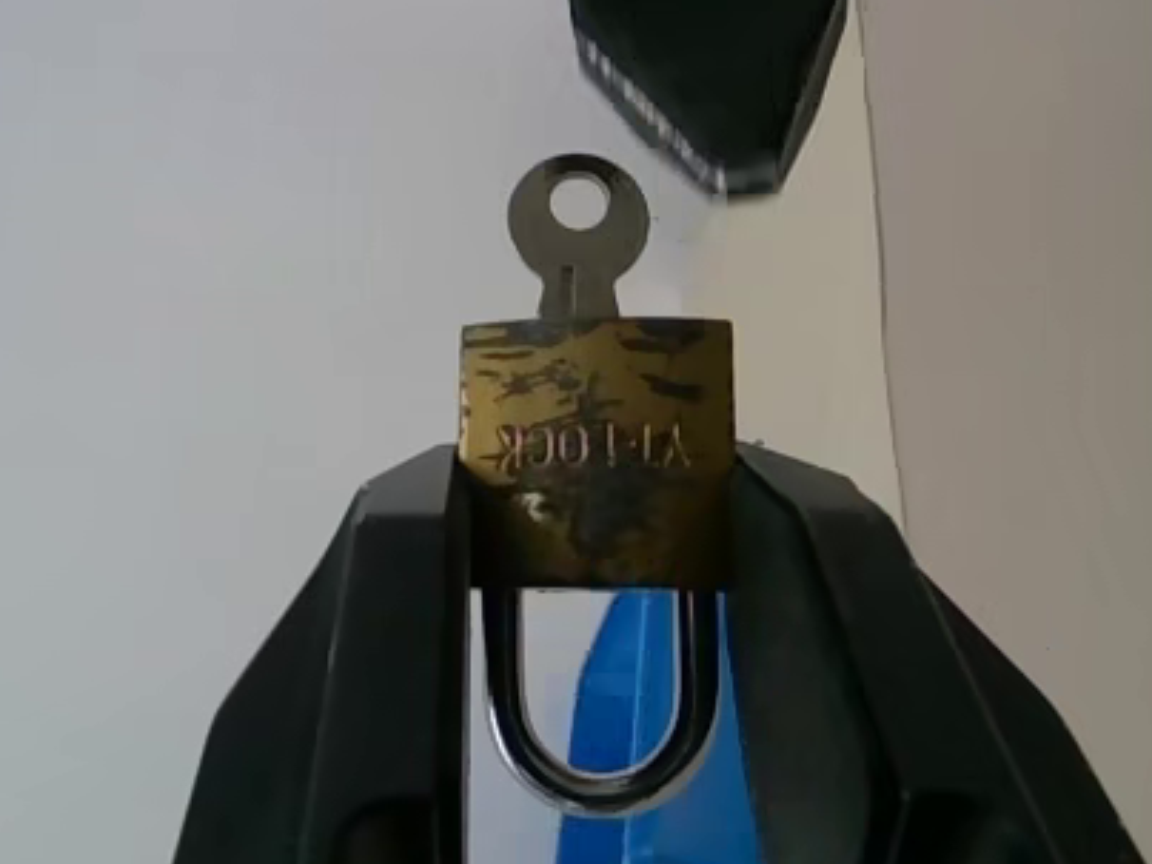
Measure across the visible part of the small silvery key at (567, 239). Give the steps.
Actual size ~ 1.3 cm
Edges: (511, 239), (645, 239)
Size in pixels = 645 - 511 = 134 px
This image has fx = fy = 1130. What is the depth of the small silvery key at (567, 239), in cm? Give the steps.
Depth = focal length * actual size / size in pixels = 1130 * 1.3 / 134 = 11.0 cm
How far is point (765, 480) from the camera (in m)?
0.087
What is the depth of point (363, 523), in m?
0.080
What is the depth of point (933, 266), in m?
0.404
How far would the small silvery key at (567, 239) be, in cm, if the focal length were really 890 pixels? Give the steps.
Depth = focal length * actual size / size in pixels = 890 * 1.3 / 134 = 8.6 cm
